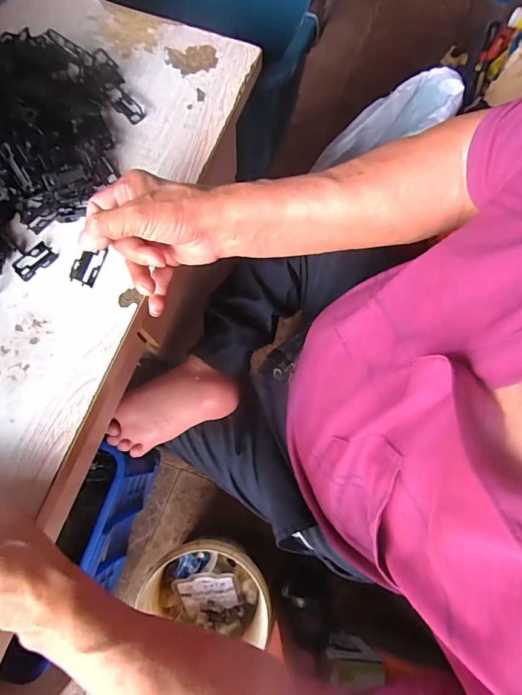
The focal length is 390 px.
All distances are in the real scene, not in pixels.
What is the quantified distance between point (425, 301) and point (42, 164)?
37.2 centimetres

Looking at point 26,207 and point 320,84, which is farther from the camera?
point 320,84

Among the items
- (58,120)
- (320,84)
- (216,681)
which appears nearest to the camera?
(216,681)

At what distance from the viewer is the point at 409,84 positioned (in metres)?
0.777

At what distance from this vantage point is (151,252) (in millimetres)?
344

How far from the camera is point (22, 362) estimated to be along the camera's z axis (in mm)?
365

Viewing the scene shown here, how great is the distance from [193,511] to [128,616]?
2.575ft

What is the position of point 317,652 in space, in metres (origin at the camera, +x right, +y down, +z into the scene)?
(0.109, 0.588, 0.760)

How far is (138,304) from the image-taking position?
38.2 centimetres

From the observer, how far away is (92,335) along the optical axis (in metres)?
0.376

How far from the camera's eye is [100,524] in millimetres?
741

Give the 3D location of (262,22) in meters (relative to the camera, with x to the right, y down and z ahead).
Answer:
(0.003, -0.706, 0.854)

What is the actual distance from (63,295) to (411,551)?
366 millimetres

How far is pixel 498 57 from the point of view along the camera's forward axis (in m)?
1.220

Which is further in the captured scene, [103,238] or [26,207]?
[26,207]

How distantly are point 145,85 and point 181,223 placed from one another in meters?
0.259

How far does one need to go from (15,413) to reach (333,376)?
28.9cm

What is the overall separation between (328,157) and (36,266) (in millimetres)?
670

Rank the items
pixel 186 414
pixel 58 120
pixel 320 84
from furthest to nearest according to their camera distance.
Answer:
pixel 320 84 → pixel 186 414 → pixel 58 120

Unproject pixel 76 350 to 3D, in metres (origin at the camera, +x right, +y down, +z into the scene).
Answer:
(-0.173, 0.003, 0.370)

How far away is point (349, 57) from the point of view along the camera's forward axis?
1.493 meters

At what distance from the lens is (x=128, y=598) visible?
97.8 cm

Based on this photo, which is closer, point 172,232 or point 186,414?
point 172,232
